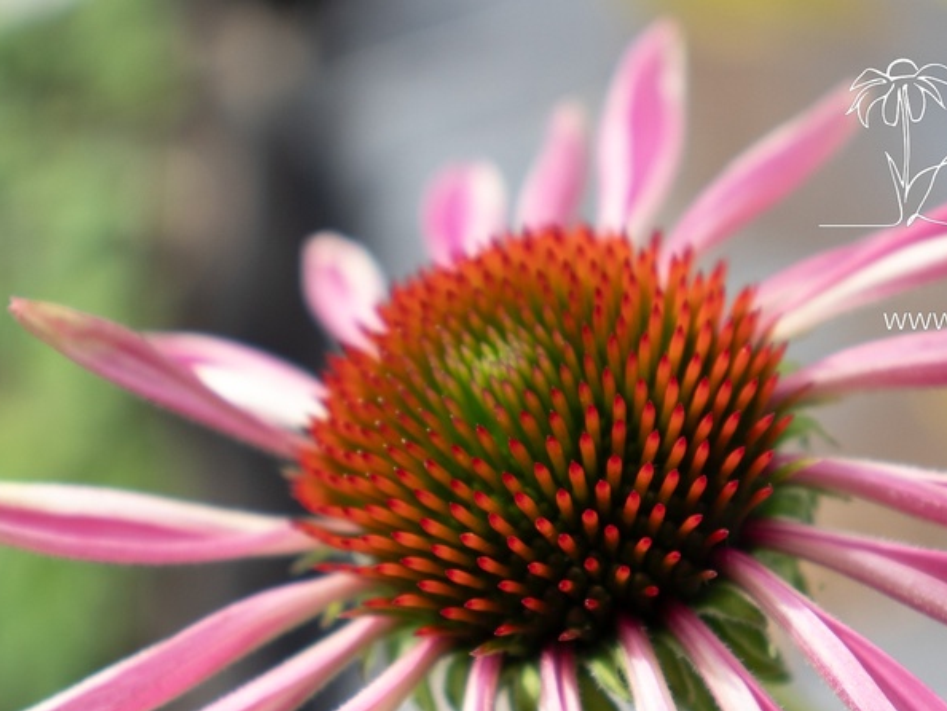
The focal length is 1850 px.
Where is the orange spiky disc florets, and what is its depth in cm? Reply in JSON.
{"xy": [546, 437], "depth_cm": 12.8}
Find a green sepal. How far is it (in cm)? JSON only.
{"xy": [687, 687], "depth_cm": 11.8}
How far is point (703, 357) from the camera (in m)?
0.128
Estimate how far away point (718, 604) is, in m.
0.120
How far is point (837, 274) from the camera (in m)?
0.129
